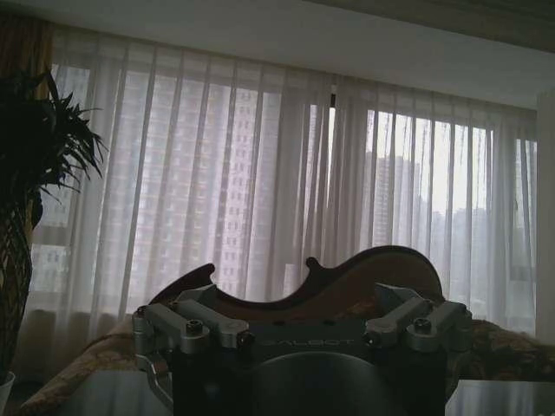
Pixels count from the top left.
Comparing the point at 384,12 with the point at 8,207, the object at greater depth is the point at 384,12.
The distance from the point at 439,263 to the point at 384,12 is 1.88 meters.
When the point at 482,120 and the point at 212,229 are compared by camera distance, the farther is the point at 482,120.
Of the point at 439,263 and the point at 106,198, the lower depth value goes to the point at 106,198.
